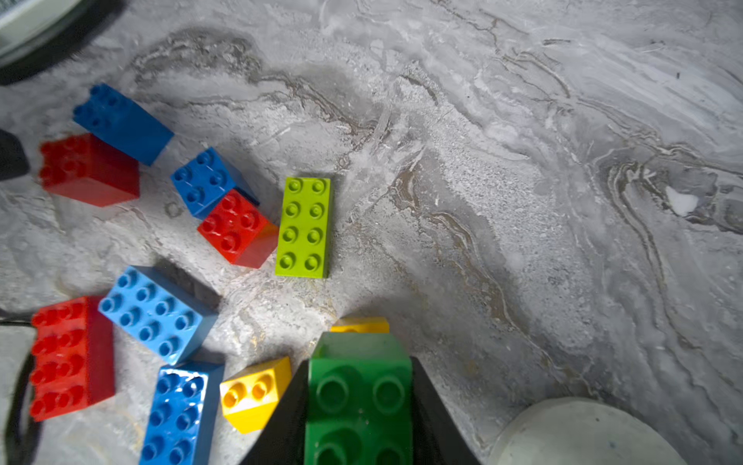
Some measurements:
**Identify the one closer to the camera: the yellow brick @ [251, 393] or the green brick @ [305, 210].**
The yellow brick.

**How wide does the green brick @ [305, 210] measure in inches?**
1.3 inches.

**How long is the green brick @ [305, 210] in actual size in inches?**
2.5 inches.

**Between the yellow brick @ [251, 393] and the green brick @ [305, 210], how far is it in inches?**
4.1 inches.

